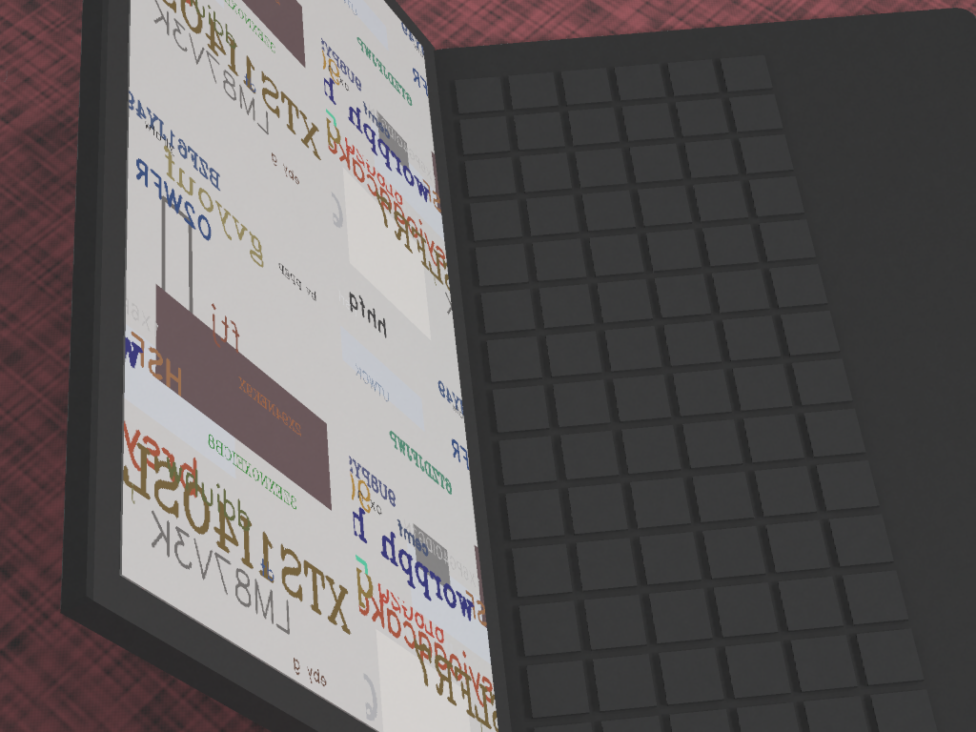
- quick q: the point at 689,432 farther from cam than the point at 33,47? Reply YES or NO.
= NO.
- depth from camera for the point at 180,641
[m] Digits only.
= 0.378
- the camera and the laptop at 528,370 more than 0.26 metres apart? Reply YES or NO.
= YES.
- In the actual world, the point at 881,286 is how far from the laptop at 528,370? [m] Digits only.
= 0.120
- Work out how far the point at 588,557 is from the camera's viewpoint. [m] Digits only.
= 0.542
